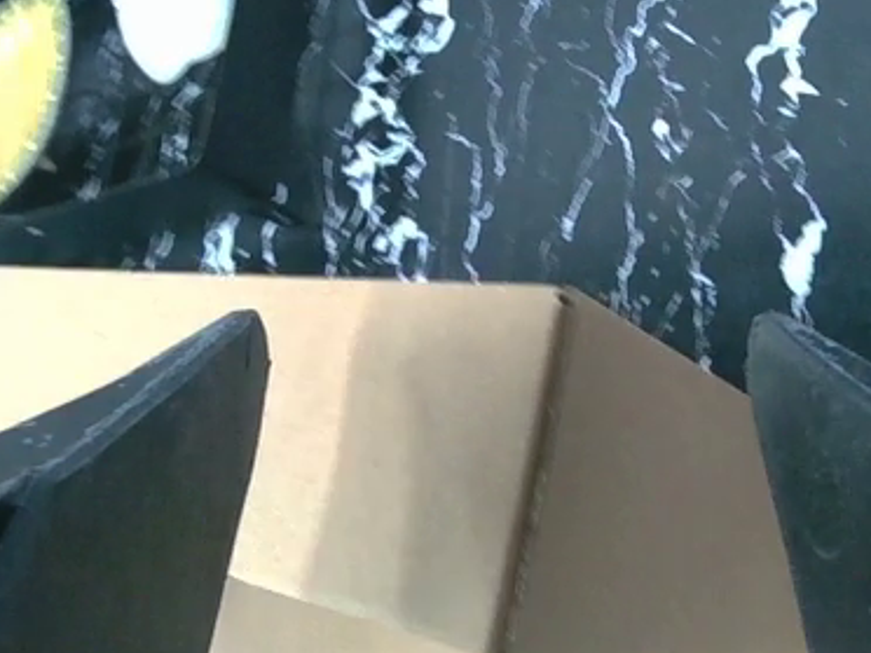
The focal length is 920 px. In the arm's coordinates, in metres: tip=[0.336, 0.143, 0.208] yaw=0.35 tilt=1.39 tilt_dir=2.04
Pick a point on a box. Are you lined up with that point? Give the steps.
Box: pixel (509, 558)
Spot straight below the gripper: (521, 344)
Gap right in the image ≈ -0.003 m
Gap up in the image ≈ -0.034 m
Image right, in the arm's axes = (cos(yaw), sin(yaw)) = (cos(0.35), sin(0.35)) = (0.939, 0.343)
Image up, in the arm's axes = (-sin(yaw), cos(yaw)) = (-0.343, 0.939)
Move = gap right * image right + gap up * image up = -0.003 * (0.939, 0.343) + (-0.034) * (-0.343, 0.939) = (0.009, -0.033) m
New position = tip + move = (0.336, 0.143) + (0.009, -0.033) = (0.345, 0.110) m
Distance to move = sqrt(0.009^2 + (-0.033)^2) = 0.034 m
Lined up (within 0.02 m)? 0.034 >= 0.02, so no
